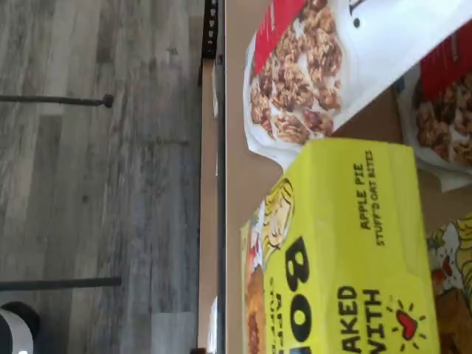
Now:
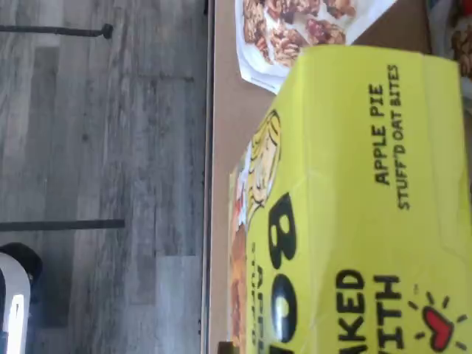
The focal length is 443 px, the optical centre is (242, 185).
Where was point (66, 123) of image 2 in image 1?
[67, 185]
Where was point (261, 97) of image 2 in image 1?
[265, 164]
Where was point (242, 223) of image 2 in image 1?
[258, 264]
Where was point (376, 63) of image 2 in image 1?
[357, 150]
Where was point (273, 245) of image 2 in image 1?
[291, 274]
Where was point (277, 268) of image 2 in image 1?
[294, 290]
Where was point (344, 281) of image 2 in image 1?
[343, 294]
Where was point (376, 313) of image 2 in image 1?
[365, 314]
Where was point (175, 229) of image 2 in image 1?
[171, 286]
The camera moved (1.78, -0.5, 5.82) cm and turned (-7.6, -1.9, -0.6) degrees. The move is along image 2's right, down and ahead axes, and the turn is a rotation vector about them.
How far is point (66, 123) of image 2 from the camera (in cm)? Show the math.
Match in image 1: (67, 185)
Lens distortion: small
Without the rotation = (67, 185) rotated by (7.6, 1.9, 0.6) degrees = (83, 124)
Disparity in x = 83 - 66 = 17 px
Pixels from centre = 83 - 242 = -159 px
Depth = (focal length * move right - pixels from centre * move ahead) / disparity = (443 * 1.78 - (-159) * 5.82) / 17 = (788.54 - (-925.38)) / 17 = 1713.92 / 17 = 100.8 cm
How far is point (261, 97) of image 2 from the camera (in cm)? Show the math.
Match in image 1: (265, 164)
Lens distortion: small
Without the rotation = (265, 164) rotated by (7.6, 1.9, 0.6) degrees = (281, 105)
Disparity in x = 281 - 261 = 20 px
Pixels from centre = 281 - 242 = 39 px
Depth = (focal length * move right - pixels from centre * move ahead) / disparity = (443 * 1.78 - 39 * 5.82) / 20 = (788.54 - 226.98) / 20 = 561.56 / 20 = 28.1 cm
